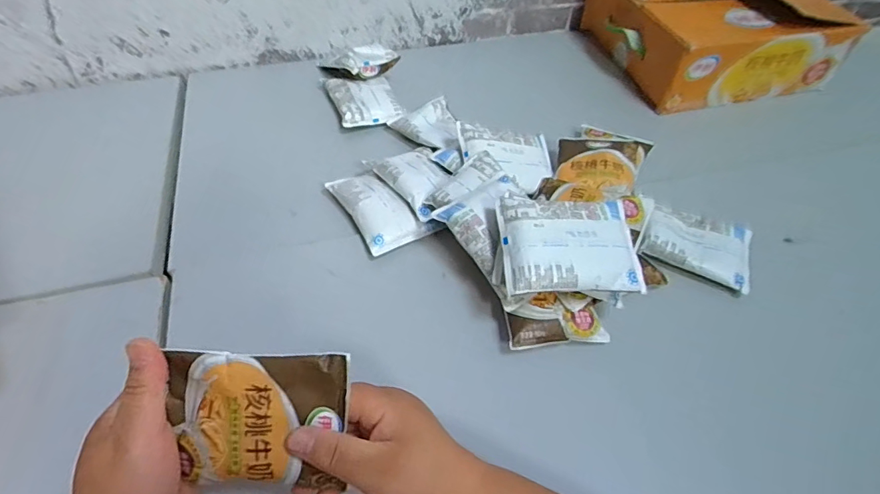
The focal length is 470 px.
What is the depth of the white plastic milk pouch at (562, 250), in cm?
44.0
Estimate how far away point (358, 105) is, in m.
0.675
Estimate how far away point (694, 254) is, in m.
0.513
